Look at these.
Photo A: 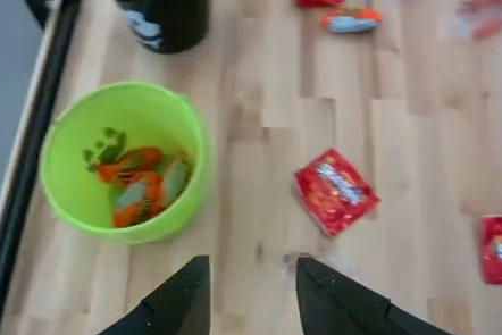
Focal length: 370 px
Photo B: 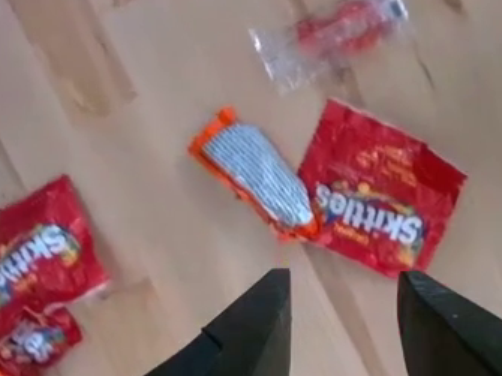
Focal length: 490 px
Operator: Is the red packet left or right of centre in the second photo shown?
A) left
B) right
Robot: B) right
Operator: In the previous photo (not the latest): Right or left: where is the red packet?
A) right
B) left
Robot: A) right
